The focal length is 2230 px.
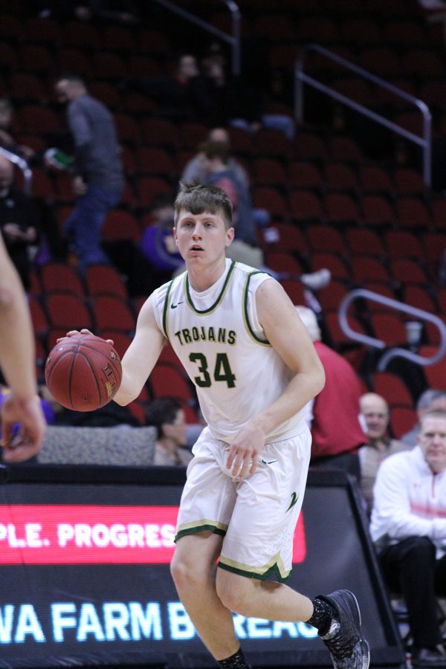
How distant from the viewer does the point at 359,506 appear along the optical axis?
12062 millimetres

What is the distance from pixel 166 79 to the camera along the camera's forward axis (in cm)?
2830

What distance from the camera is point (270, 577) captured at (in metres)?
8.84

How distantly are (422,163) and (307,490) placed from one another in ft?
64.5

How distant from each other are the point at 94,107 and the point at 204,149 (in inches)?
89.8

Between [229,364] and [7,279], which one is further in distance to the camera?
[229,364]

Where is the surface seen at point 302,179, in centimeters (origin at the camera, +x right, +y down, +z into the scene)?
(97, -189, 2708)

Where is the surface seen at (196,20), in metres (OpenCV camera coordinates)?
(-0.37, -4.40, 31.19)

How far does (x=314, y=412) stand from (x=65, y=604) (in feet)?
9.75

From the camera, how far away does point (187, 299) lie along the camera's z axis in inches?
356

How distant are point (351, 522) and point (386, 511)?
0.65 m

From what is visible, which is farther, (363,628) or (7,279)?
(363,628)

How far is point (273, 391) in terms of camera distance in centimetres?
896

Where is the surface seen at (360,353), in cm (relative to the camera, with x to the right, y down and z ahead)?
(132, 18, 2137)

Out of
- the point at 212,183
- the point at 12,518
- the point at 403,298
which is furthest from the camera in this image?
the point at 403,298

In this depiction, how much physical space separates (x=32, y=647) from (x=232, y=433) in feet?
6.35

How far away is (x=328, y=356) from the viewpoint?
527 inches

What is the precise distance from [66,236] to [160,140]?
538 centimetres

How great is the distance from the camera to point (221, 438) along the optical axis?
901 cm

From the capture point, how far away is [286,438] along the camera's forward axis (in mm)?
8961

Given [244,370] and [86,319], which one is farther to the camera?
[86,319]

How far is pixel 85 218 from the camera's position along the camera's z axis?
20.1m

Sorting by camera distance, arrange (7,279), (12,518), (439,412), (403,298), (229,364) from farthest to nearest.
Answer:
1. (403,298)
2. (439,412)
3. (12,518)
4. (229,364)
5. (7,279)
